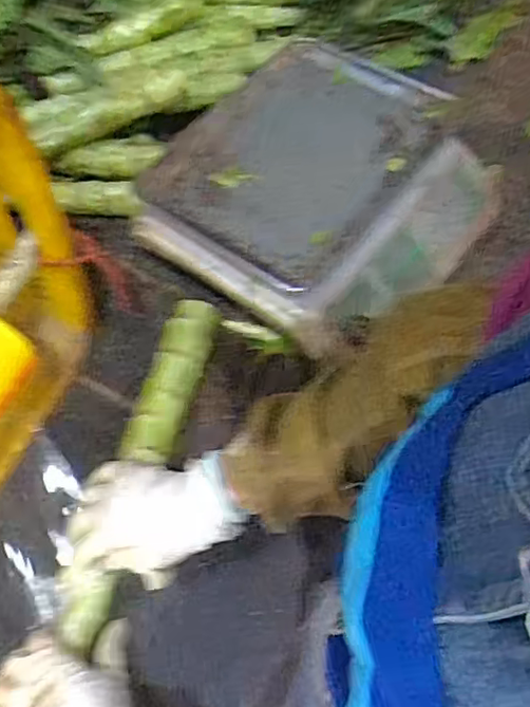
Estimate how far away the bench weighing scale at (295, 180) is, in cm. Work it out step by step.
Edge pixels: (202, 113), (450, 277)
Physical span ~ 34.1 cm
Span in the image = sqrt((450 - 202)**2 + (277 - 113)**2) = 297 px
Focal length ~ 650 px
Distance from the camera = focal length * physical span / span in the image = 650 * 34.1 / 297 = 74.6 cm
